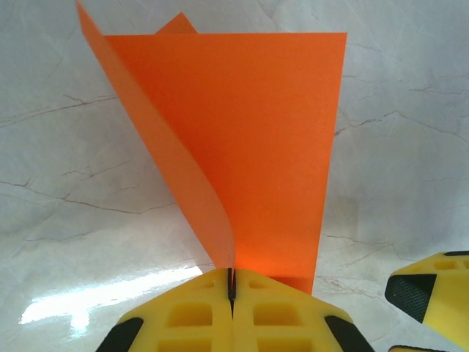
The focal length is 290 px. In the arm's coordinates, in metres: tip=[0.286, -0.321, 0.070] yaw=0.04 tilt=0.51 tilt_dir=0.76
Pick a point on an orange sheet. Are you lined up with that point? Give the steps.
Orange sheet: at (253, 204)
Where the gripper would land: (191, 237)
Offset right in the image ≈ 0.020 m
Offset up in the image ≈ 0.020 m
Image right, in the arm's axes = (cos(yaw), sin(yaw)) = (cos(0.04), sin(0.04)) = (0.999, 0.040)
Image up, in the arm's axes = (-sin(yaw), cos(yaw)) = (-0.040, 0.999)
Move = offset right * image right + offset up * image up = 0.020 * (0.999, 0.040) + 0.020 * (-0.040, 0.999) = (0.019, 0.021) m
Target = tip + move = (0.286, -0.321) + (0.019, 0.021) = (0.305, -0.300) m
Length of the move = sqrt(0.019^2 + 0.021^2) = 0.028 m
Lined up (within 0.02 m)? 0.028 >= 0.02, so no
